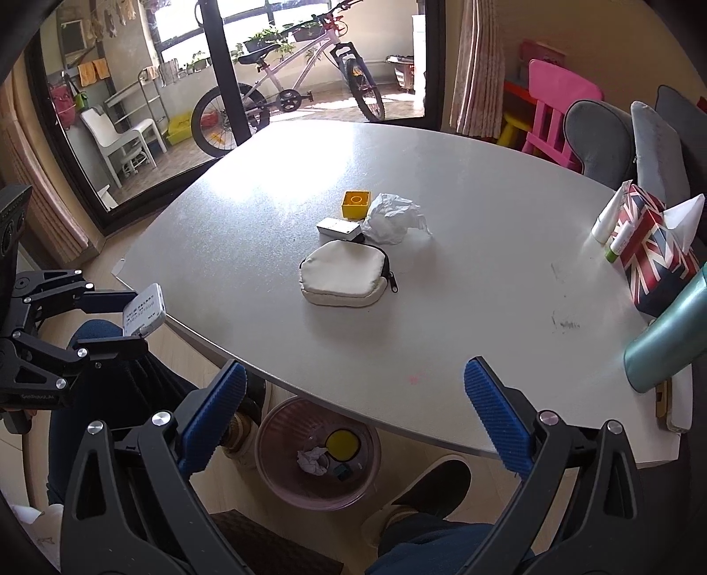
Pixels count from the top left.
Q1. Consider two claims. First: the white zip pouch at [349, 274] is farther from the lens than the yellow disc at [342, 444]. Second: the yellow disc at [342, 444] is farther from the lens than the white zip pouch at [349, 274]. Which one is wrong, the second claim or the first claim?
A1. the first claim

Q2. Were both items moved onto the same ray from the camera without changing their distances, which would be the occluder, the tissue at [393, 214] or the yellow disc at [342, 444]?
A2. the tissue

